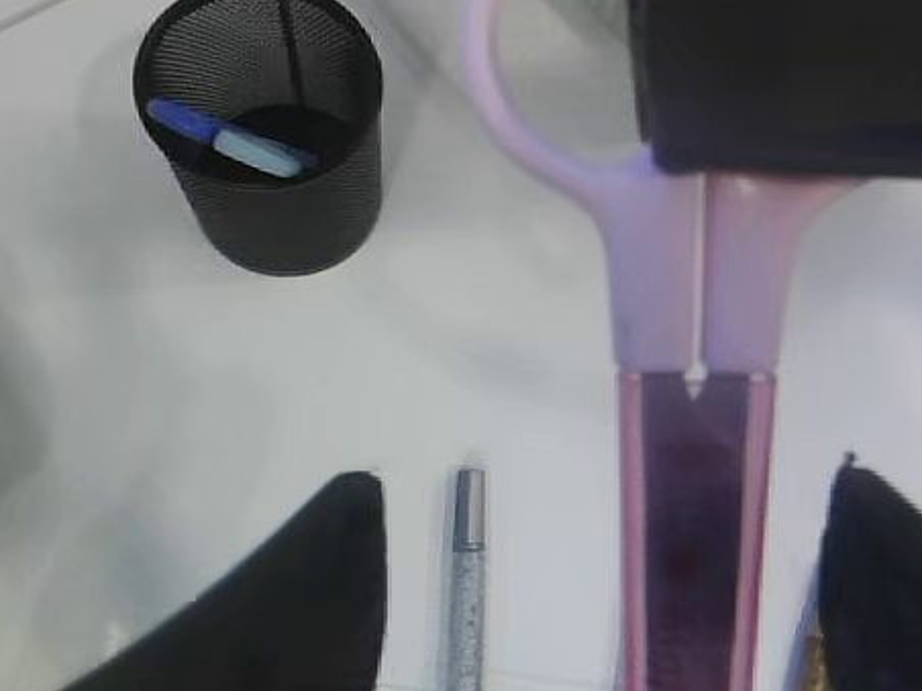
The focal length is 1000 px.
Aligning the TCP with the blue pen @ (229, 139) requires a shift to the left.
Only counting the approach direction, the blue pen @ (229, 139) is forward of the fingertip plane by 0.227m.
